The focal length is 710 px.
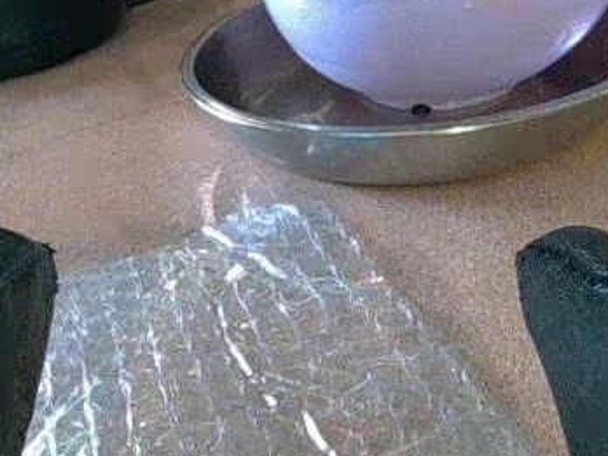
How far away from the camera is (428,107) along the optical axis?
0.264 m

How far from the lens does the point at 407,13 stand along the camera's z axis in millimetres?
216

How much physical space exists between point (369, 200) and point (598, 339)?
159 mm

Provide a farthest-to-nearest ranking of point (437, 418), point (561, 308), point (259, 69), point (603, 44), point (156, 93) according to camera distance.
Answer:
point (156, 93), point (259, 69), point (603, 44), point (437, 418), point (561, 308)

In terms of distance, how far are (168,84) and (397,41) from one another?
0.557 ft

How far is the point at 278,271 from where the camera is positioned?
21.6 centimetres

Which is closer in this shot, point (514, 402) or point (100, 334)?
point (514, 402)

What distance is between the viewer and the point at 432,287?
7.90 inches

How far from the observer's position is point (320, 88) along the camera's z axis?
0.297m

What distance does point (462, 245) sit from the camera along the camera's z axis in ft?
0.700

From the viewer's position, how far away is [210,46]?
29.7 cm

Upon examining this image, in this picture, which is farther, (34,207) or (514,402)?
(34,207)

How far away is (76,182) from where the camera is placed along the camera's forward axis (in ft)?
0.940

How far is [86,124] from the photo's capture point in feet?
1.098

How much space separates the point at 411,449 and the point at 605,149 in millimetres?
137

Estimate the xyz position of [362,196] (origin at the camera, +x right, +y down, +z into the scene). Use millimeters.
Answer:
(19, -11, 241)

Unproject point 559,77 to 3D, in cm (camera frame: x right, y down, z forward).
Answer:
(9.5, -5.7, 27.2)

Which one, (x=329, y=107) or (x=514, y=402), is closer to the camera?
(x=514, y=402)

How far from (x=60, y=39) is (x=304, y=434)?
12.75 inches

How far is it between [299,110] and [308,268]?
0.316 ft

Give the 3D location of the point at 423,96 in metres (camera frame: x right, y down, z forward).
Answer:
(0.042, -0.047, 0.254)

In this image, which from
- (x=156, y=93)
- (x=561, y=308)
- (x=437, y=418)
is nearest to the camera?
(x=561, y=308)

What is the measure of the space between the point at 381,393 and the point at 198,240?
0.093m
